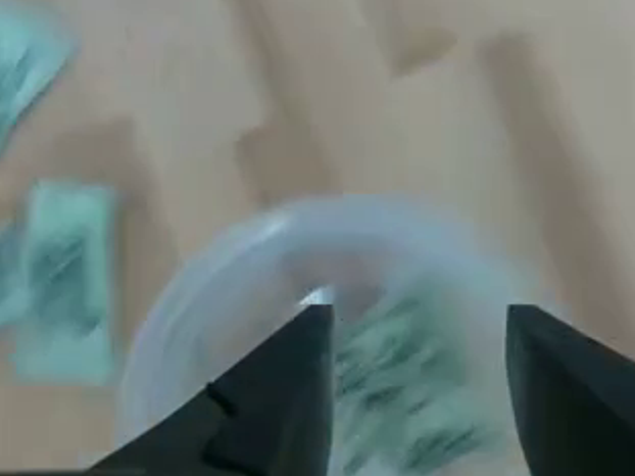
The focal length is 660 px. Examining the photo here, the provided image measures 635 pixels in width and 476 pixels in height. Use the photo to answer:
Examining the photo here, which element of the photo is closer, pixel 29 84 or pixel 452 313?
pixel 452 313

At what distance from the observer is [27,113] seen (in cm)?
22.6

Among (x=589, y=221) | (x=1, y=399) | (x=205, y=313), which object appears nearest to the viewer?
(x=205, y=313)

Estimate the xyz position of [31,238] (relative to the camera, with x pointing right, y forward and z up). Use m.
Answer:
(-0.091, 0.220, 0.000)

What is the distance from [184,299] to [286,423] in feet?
0.341

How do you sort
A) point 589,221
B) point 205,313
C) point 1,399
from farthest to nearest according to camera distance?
point 1,399
point 589,221
point 205,313

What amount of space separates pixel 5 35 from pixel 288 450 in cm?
20.6

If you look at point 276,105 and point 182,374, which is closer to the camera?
point 182,374

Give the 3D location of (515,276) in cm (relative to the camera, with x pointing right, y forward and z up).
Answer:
(6.1, 20.1, -1.2)

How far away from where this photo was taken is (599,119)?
201 mm

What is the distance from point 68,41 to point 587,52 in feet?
0.555

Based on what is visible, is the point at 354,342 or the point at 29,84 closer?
the point at 354,342

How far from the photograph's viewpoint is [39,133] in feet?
0.738

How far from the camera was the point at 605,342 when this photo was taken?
0.196m

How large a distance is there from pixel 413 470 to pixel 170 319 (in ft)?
0.280

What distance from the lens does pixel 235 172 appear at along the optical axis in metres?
0.215

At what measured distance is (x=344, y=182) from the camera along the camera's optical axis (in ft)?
0.690

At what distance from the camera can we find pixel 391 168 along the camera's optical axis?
0.209 meters

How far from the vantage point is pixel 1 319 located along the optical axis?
0.712 ft

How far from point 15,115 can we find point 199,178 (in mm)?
65

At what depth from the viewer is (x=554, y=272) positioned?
7.84 inches

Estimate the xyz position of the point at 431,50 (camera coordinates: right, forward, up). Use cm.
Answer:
(3.7, 21.0, 6.0)

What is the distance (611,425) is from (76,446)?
18.7cm
